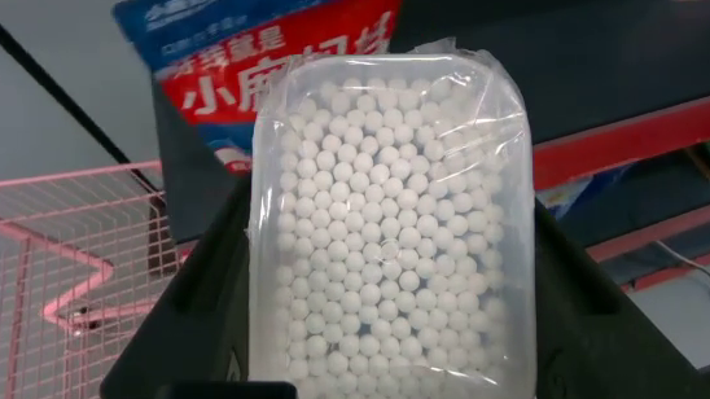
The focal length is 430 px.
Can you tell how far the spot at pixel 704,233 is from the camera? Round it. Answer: roughly 114 cm
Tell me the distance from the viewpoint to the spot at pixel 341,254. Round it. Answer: roughly 11 cm
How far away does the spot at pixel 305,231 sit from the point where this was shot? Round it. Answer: roughly 11 cm
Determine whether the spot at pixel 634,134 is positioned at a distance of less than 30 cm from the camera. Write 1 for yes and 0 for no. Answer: 0
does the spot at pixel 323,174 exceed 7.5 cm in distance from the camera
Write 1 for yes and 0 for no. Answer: 1
